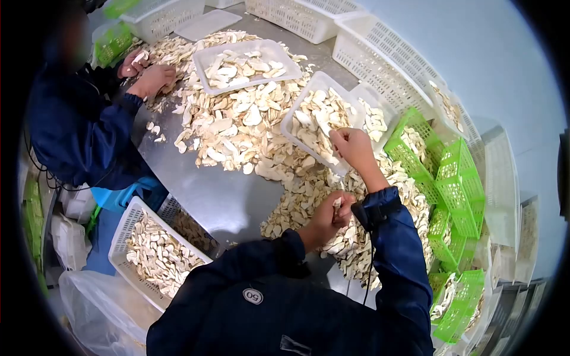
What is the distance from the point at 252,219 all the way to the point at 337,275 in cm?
27.2

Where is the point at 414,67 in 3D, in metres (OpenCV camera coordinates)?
(0.619, -0.562, 0.659)

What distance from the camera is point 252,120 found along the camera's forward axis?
1.318ft

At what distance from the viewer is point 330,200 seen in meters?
0.367

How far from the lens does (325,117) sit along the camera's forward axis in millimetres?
405

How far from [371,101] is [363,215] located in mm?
460

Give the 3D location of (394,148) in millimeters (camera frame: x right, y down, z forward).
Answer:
(346, -94, 557)

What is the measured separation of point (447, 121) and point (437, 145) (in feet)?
0.483

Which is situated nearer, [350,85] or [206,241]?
[350,85]

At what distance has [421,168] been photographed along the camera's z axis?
1.570 feet

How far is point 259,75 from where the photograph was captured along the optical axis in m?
0.416

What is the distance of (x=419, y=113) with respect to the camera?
532mm

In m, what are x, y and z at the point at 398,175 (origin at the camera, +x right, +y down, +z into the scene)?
(0.337, -0.001, 0.522)

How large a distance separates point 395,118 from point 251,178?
594mm

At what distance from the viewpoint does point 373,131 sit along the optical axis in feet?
1.832

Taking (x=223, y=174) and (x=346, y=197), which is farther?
(x=223, y=174)

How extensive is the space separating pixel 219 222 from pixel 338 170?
0.324 m

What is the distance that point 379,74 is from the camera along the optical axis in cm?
55.0

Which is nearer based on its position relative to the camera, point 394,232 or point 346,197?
point 394,232

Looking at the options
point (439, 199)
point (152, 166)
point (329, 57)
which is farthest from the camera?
point (329, 57)

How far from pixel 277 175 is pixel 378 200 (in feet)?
0.797

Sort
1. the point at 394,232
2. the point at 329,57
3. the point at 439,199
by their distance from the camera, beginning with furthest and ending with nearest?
the point at 329,57, the point at 439,199, the point at 394,232

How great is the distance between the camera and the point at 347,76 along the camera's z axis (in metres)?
0.620
